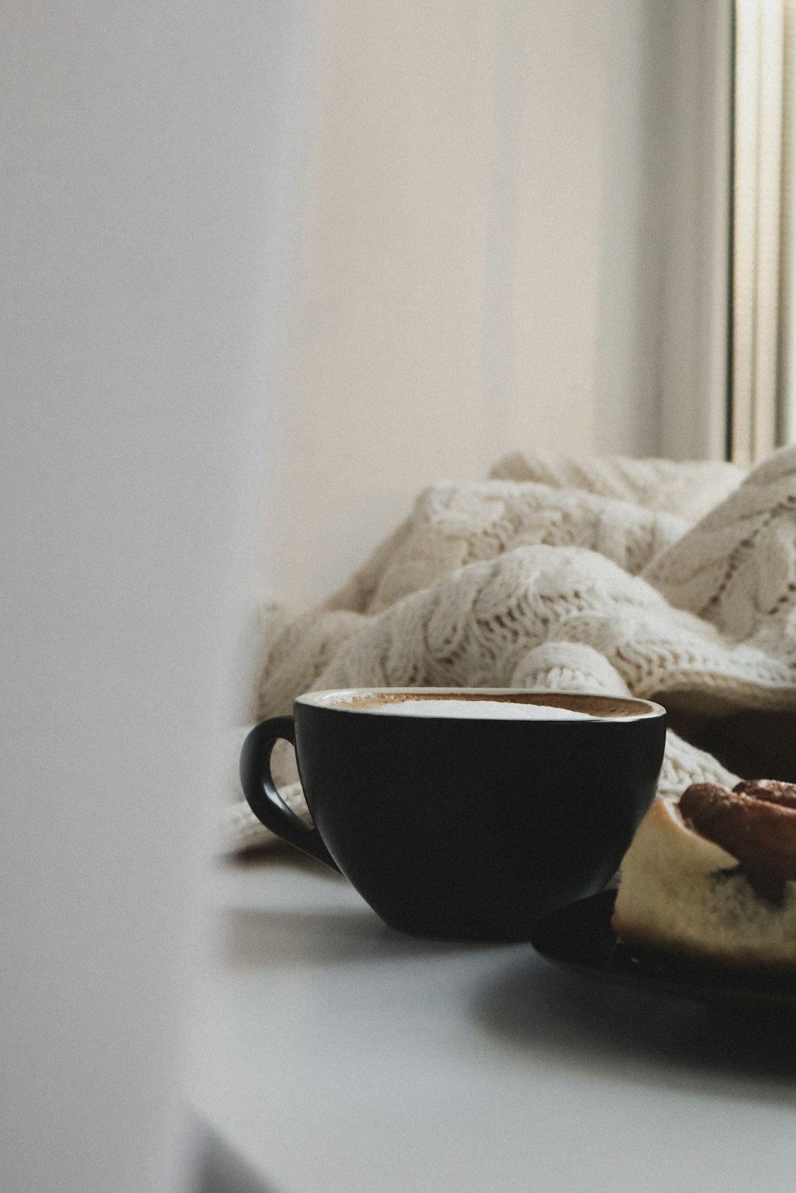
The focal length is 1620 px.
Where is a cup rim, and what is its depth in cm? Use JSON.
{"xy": [487, 694], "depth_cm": 52.1}
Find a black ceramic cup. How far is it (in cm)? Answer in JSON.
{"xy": [463, 800], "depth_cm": 45.0}
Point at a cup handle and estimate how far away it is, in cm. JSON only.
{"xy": [269, 791], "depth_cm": 50.5}
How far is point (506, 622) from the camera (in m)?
0.645
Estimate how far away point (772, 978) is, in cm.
39.1
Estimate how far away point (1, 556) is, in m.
0.219
